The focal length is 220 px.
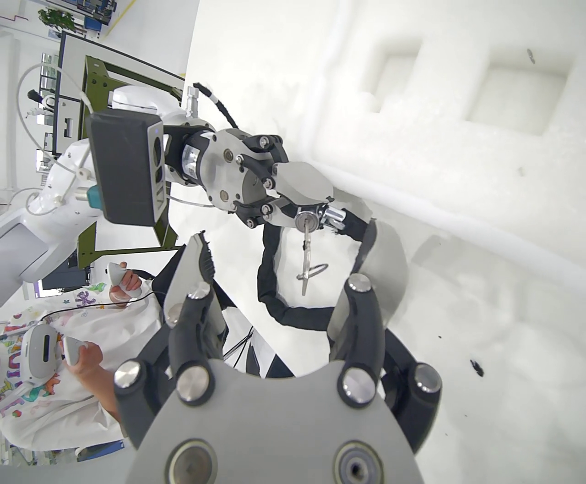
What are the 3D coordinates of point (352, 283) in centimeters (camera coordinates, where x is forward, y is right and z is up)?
(8.8, 2.8, -1.9)

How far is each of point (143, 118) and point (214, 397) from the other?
5.39 inches

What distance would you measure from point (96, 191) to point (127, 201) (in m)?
0.026

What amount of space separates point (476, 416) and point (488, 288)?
0.381 ft

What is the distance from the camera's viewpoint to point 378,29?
0.173 meters

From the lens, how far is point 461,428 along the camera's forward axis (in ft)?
0.587

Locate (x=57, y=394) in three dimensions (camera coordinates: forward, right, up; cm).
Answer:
(52.7, -59.3, -41.6)

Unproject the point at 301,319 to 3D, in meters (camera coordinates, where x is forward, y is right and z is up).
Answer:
(0.280, 0.023, -0.106)

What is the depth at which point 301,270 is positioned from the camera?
11.84 inches

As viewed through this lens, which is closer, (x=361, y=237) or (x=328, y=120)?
(x=361, y=237)

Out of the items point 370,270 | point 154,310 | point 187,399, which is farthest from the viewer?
point 154,310

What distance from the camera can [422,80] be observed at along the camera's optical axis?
0.516 ft

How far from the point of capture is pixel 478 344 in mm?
171

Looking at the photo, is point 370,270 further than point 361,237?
No

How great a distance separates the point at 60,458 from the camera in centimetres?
77.4

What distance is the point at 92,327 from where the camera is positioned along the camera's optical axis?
25.16 inches

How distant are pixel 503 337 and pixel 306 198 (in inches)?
7.61

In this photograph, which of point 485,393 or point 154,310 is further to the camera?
point 154,310

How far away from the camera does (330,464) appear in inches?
1.77

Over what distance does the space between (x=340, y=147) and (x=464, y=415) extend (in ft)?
0.888

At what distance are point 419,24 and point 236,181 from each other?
0.195 meters

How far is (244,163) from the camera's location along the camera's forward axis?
18.1 centimetres

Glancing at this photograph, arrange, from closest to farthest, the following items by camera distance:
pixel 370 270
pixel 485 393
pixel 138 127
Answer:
pixel 370 270, pixel 138 127, pixel 485 393
